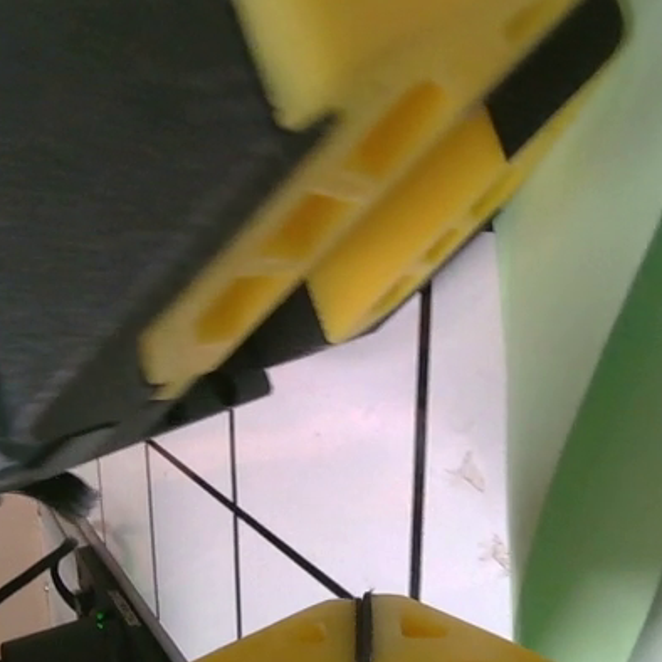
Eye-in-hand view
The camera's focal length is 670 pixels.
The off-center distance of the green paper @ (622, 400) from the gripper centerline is 0.04 m to the right.
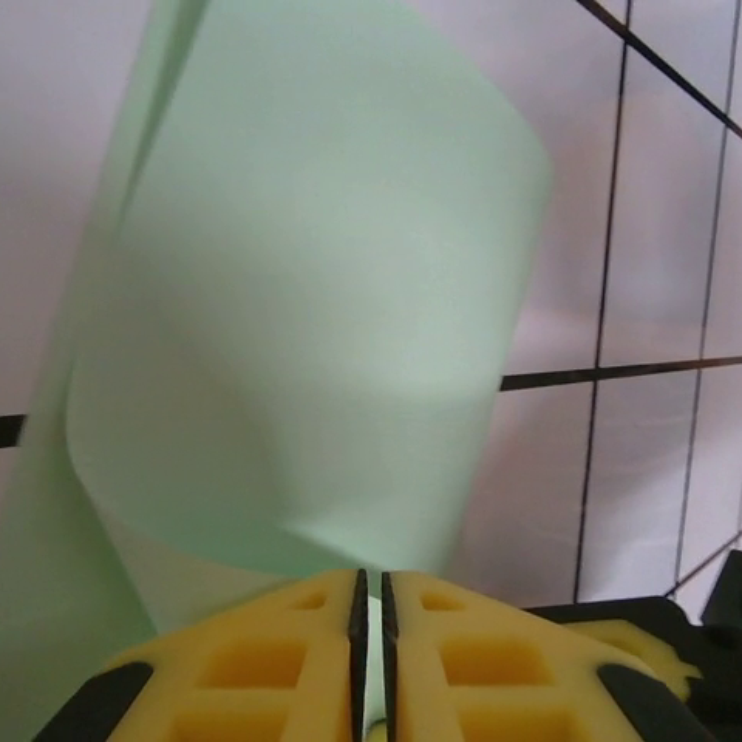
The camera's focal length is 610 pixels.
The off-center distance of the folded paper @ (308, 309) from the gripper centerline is 0.01 m to the left.
